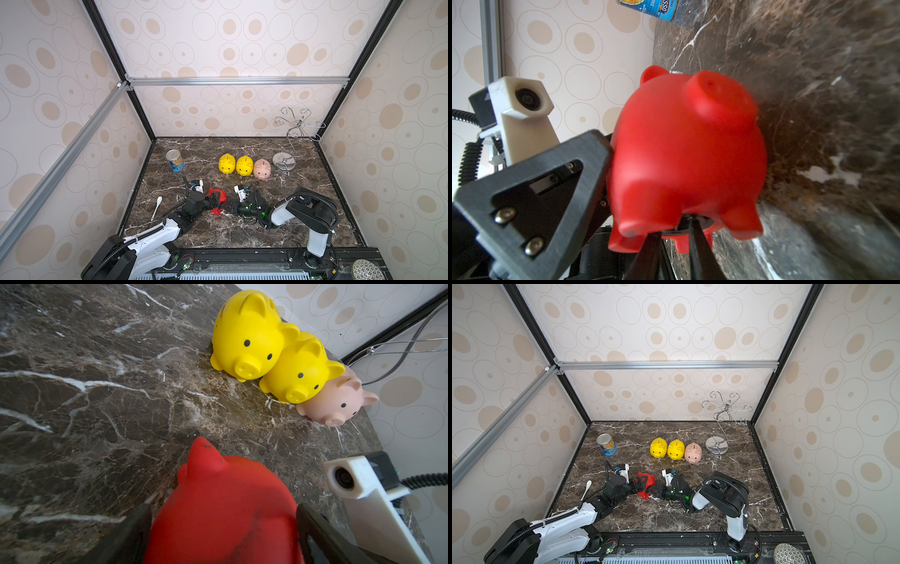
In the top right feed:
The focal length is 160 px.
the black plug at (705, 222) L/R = Right.
